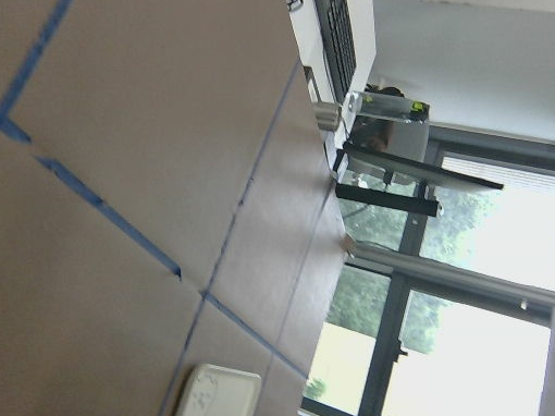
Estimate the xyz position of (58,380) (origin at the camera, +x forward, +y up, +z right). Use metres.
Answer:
(0.431, -0.150, -0.191)

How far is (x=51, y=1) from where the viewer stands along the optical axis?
34.0 centimetres

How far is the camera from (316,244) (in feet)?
3.813

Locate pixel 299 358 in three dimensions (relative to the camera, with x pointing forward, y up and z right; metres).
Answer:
(1.246, -0.370, 0.054)

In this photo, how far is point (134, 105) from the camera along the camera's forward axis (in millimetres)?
449

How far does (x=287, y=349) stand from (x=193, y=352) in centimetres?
47.9

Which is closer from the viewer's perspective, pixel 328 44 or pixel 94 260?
pixel 94 260

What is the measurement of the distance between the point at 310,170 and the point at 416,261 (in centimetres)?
57.0

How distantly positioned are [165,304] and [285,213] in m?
0.378

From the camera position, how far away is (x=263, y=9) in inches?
25.47

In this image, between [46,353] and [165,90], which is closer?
[46,353]

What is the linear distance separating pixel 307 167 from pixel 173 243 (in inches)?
18.02

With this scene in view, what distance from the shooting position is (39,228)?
0.375 m

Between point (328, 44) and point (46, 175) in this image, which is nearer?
point (46, 175)

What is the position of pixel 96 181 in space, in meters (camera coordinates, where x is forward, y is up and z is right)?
(0.423, 0.023, -0.154)

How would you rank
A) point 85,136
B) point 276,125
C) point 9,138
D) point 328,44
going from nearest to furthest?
point 9,138 < point 85,136 < point 276,125 < point 328,44

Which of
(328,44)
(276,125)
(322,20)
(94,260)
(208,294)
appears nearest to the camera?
(94,260)

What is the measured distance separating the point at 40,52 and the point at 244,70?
0.327 meters

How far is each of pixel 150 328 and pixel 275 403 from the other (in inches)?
25.95

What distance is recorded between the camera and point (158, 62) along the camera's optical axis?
468mm

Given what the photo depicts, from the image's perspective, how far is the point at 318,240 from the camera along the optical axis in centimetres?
117.3

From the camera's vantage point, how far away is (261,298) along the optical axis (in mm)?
888

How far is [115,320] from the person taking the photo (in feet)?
1.623
